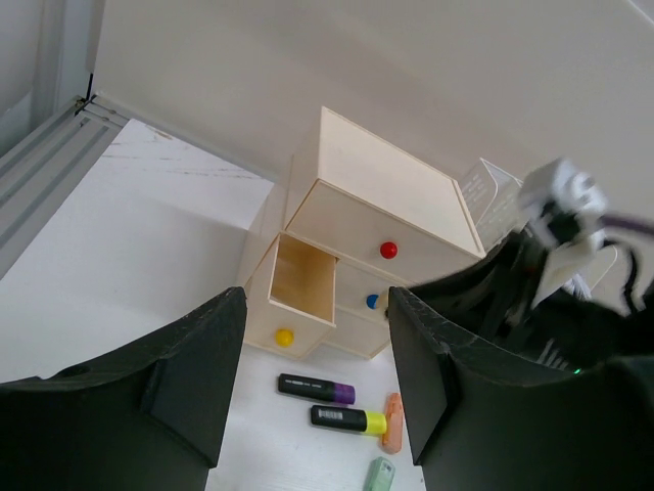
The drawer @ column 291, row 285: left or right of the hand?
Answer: left
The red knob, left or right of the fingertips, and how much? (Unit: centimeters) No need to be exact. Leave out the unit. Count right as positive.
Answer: 7
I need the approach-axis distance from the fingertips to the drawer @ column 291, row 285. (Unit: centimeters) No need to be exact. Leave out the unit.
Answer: 20
